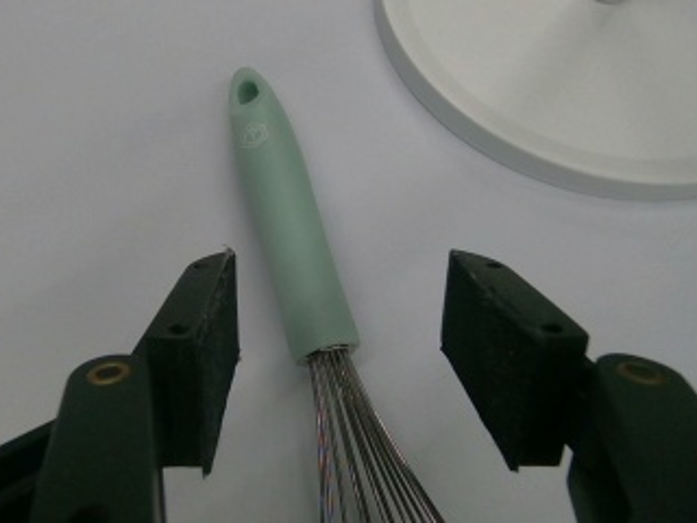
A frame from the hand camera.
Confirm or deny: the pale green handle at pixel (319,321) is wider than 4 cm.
no
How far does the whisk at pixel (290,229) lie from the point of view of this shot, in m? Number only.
0.16
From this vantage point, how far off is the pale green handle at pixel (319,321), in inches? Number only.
6
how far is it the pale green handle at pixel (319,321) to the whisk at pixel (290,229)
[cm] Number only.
3
